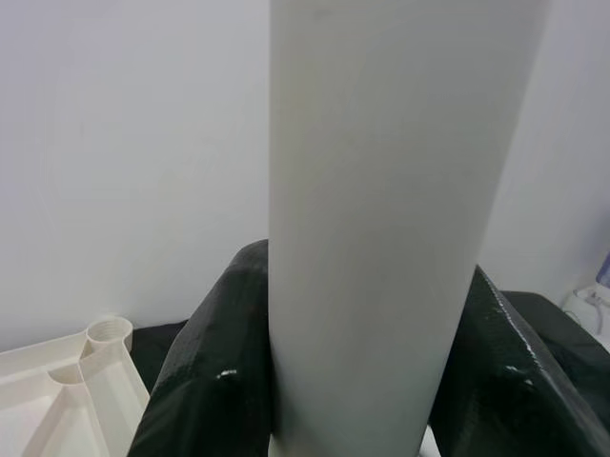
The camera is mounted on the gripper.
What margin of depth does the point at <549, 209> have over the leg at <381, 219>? 0.759 m.
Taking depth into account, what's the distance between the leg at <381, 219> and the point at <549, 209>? 0.906 m.
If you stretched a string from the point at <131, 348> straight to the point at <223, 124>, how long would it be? 0.292 m.
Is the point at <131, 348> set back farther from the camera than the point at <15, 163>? Yes.
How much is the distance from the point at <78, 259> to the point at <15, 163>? 0.114 m.
